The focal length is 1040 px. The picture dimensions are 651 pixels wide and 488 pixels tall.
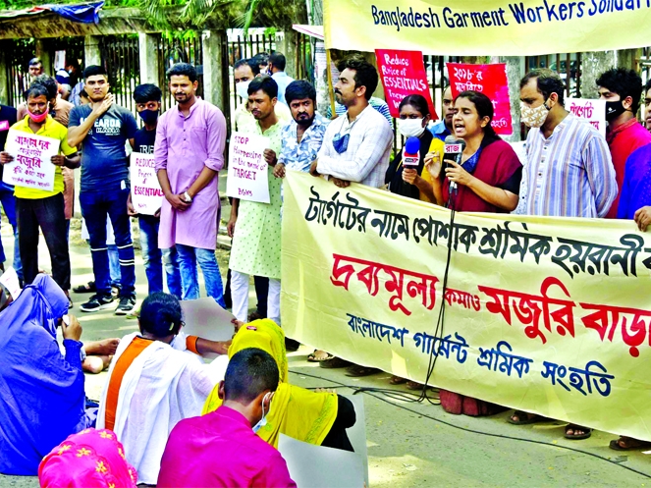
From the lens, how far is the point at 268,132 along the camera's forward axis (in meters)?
7.59

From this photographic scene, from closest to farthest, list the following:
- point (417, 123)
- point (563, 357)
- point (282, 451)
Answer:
1. point (282, 451)
2. point (563, 357)
3. point (417, 123)

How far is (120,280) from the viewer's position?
365 inches

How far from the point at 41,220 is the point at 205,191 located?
1.75 metres

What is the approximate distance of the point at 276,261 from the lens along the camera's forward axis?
24.8 feet

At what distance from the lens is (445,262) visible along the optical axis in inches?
241

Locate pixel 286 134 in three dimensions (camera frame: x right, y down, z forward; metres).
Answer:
(-0.28, -0.78, 7.32)

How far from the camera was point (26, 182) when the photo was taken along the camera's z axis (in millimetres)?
8802

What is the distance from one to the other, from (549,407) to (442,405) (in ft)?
2.56

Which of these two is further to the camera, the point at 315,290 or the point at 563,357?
the point at 315,290

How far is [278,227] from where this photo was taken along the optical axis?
7.59m

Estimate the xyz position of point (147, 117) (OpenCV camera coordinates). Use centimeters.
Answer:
(-145, -103, 846)

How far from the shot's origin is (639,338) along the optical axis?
517 centimetres

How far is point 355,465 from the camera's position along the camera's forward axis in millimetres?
4007

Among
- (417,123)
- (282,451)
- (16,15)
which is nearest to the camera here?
(282,451)

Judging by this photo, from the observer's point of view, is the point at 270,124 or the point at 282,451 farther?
the point at 270,124

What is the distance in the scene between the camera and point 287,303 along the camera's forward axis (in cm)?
737

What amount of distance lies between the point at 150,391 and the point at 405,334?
195 centimetres

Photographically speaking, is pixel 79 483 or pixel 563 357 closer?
pixel 79 483

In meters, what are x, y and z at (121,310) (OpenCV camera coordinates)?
(-1.72, 0.56, 8.77)

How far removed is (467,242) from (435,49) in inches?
45.9

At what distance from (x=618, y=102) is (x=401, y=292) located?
1782 mm

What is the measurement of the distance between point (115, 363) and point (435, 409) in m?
2.08
